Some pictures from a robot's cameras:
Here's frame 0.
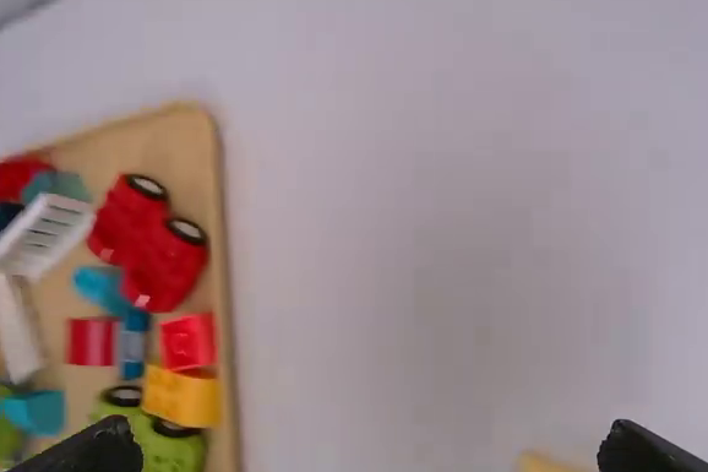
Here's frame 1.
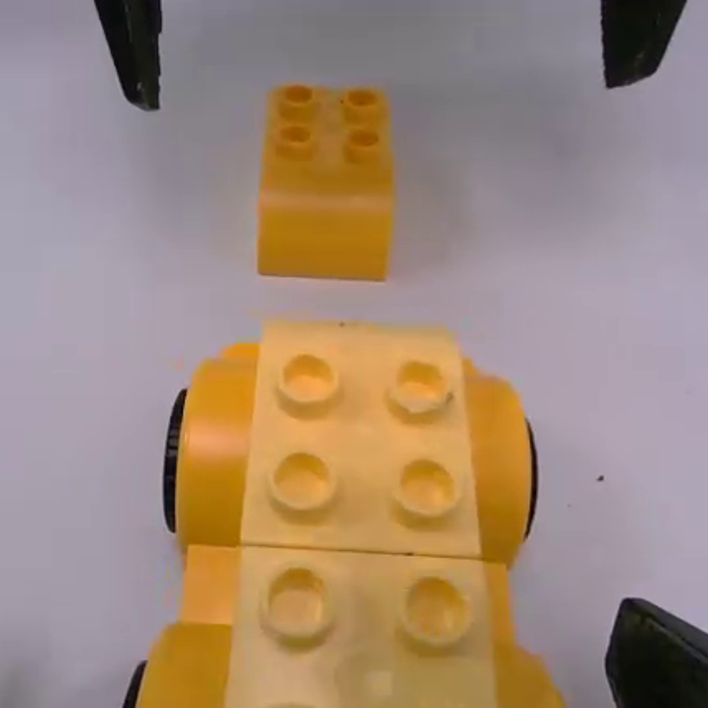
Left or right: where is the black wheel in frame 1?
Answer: left
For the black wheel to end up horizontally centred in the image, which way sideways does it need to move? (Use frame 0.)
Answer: right
